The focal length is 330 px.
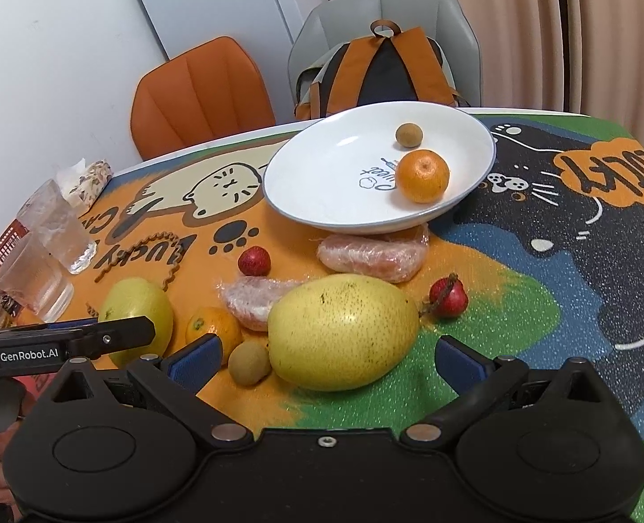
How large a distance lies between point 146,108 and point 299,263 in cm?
100.5

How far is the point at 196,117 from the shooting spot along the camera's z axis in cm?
98.8

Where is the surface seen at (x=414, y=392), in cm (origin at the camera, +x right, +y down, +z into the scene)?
(5.1, 7.3, 17.0)

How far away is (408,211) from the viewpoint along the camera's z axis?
0.256 metres

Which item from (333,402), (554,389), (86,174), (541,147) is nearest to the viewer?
(554,389)

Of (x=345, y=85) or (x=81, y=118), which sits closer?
(x=345, y=85)

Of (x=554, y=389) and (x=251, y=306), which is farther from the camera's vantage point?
(x=251, y=306)

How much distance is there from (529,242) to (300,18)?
0.980m

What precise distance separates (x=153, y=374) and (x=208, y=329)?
0.126m

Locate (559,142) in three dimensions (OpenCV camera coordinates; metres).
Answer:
(0.256, -0.128, 0.274)

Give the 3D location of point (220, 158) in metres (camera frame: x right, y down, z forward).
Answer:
(-0.153, -0.153, 0.466)

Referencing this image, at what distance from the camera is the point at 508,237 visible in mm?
218

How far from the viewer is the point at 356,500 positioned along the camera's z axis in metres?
0.041

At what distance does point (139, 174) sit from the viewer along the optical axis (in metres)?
0.564

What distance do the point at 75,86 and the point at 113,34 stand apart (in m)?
0.252

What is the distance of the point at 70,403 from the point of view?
0.054 meters

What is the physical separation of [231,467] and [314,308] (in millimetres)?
108

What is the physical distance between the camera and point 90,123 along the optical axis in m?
0.767

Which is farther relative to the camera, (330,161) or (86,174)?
(86,174)

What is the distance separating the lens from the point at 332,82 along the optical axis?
2.066 ft

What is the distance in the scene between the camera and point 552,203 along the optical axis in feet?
0.737

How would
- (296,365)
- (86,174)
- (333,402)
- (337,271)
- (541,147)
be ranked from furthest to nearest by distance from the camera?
(86,174)
(541,147)
(337,271)
(333,402)
(296,365)

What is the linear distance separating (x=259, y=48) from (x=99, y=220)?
779 millimetres
